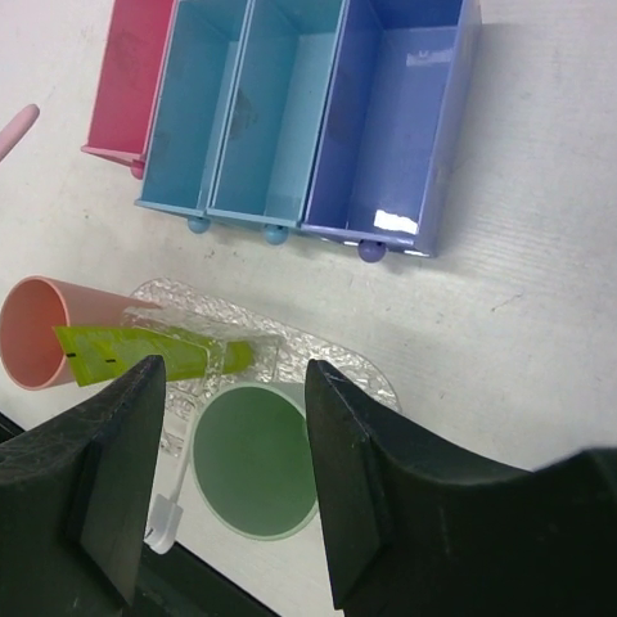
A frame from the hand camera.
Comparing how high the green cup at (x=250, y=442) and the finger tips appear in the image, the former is lower.
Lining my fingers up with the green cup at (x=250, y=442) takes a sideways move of 0.008 metres right.
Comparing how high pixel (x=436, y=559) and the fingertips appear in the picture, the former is lower.
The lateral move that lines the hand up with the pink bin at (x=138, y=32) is 0.091 metres left.
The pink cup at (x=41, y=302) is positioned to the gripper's left.
